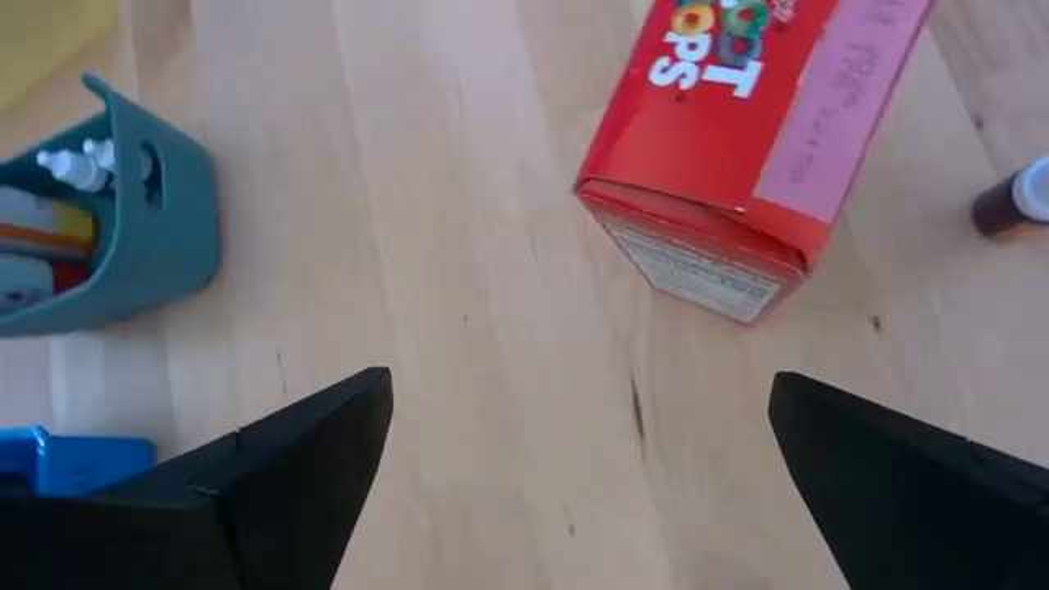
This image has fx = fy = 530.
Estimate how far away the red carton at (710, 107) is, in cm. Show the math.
Real size ≈ 4.0 cm
Edge pixels: (626, 70), (854, 171)
Size in the image = √((854 - 626)² + (171 - 70)²) = 249 px
Distance = focal length · real size / size in the image = 530 · 4.0 / 249 = 8.5 cm
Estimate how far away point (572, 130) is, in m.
0.226
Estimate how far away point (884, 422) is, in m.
0.080
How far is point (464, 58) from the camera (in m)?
0.247
